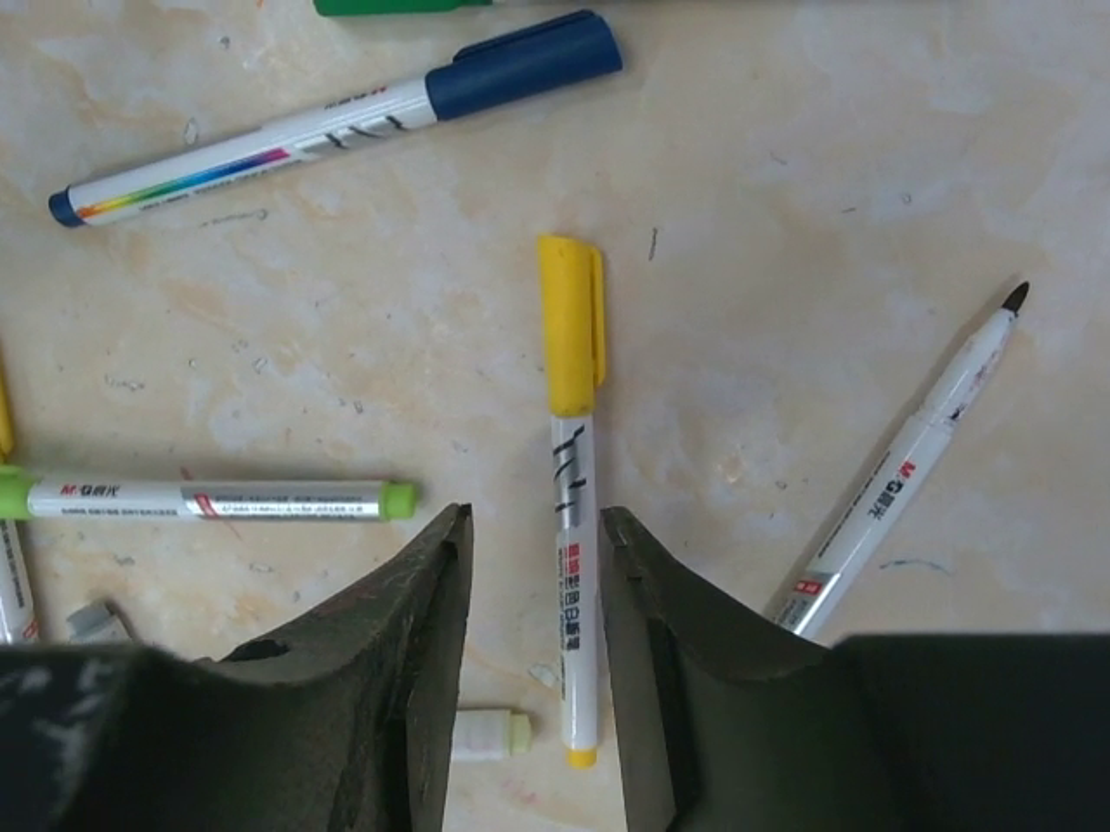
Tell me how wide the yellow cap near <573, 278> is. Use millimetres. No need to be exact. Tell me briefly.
Around 14 mm across.
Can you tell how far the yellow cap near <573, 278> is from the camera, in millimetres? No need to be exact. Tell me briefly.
Somewhere near 153 mm.
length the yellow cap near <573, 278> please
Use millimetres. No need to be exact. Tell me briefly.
41 mm, roughly.
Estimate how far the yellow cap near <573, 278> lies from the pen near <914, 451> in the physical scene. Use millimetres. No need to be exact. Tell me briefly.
Somewhere around 87 mm.
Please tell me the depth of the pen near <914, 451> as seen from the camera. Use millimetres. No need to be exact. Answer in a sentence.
It's roughly 154 mm from the lens.
